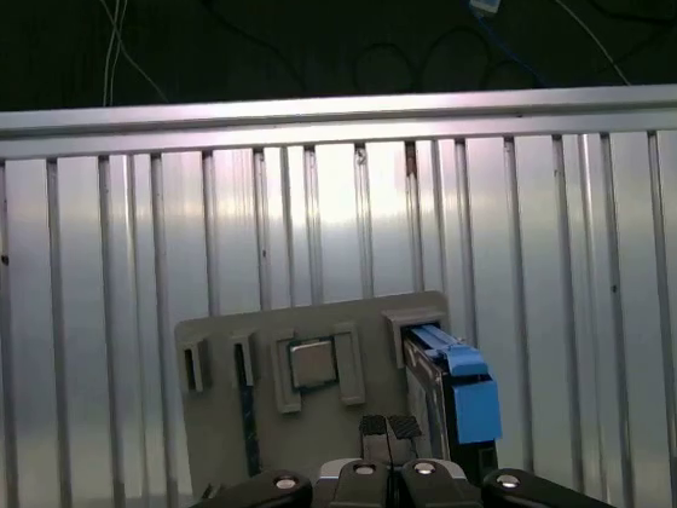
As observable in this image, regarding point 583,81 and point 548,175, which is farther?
point 583,81

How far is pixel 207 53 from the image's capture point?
1.206 meters

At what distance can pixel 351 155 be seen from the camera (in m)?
0.380

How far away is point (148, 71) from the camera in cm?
120.6

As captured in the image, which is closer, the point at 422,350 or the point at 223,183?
the point at 422,350

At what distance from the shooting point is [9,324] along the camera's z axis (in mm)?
375

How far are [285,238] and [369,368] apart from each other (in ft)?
0.391

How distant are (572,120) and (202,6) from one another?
3.650 feet

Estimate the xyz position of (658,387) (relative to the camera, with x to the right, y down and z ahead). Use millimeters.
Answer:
(259, 108, 376)

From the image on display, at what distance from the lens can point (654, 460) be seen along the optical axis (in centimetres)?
37.4

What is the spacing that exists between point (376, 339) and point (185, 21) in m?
1.142

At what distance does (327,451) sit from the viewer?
1.194 ft

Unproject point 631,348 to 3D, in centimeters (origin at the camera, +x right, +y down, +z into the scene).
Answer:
(23.7, 7.7, 37.7)

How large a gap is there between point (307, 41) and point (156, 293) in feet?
3.304

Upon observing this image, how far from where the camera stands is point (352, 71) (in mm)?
1207

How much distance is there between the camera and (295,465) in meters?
0.365

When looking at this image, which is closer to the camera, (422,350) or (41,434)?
(422,350)

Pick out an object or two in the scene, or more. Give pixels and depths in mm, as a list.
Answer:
- disk [466, 398]: 214 mm
- tray [220, 439]: 364 mm
- small chip [313, 364]: 357 mm
